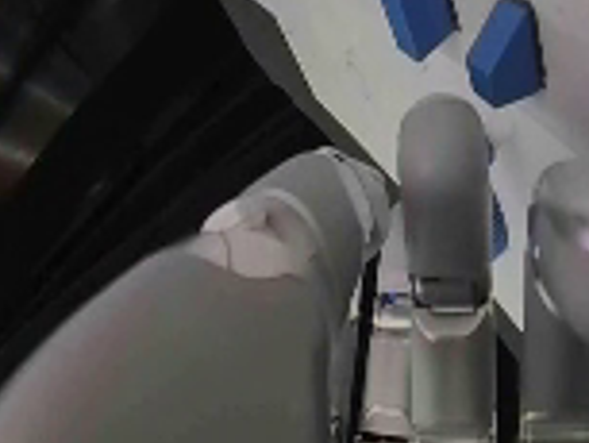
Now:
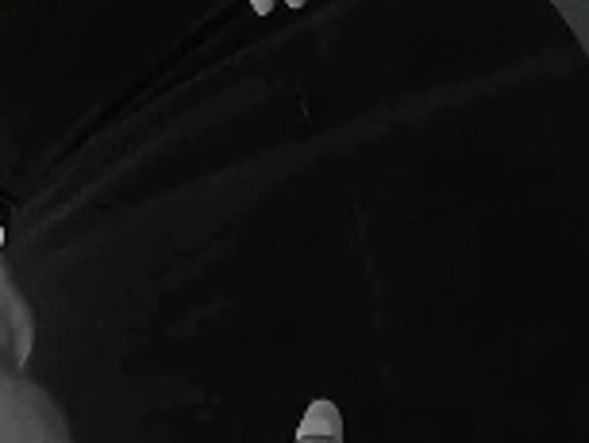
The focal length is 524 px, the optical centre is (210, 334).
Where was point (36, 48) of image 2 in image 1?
out of view
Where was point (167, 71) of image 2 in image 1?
[24, 301]
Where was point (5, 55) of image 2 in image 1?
out of view
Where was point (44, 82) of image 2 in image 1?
out of view
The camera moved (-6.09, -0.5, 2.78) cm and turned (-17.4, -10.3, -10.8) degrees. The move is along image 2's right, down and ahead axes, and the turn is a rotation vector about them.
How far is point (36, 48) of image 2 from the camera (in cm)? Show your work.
Match in image 1: out of view, so can't triangulate
Depth ≈ 92.4 cm
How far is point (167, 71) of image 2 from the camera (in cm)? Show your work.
Match in image 1: (24, 301)
Lens distortion: too large to triangulate
Depth ≈ 92.0 cm
